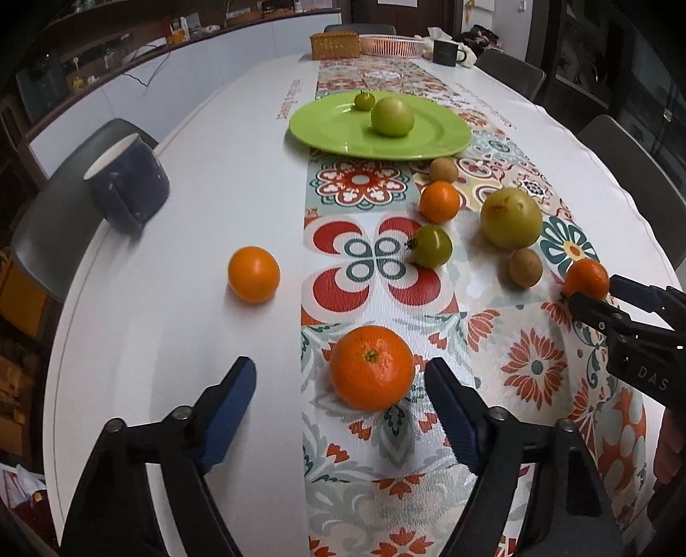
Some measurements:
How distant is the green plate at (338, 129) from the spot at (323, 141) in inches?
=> 2.2 in.
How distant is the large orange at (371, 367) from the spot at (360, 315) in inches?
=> 2.1 in.
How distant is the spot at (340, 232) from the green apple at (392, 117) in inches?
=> 6.2 in.
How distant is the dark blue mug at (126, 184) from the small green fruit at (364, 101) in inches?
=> 12.0 in.
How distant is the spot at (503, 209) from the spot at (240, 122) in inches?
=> 15.2 in.
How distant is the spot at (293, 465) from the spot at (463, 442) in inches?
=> 3.5 in.
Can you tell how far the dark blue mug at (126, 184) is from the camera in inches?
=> 7.0 in.
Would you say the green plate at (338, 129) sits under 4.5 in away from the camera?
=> No.
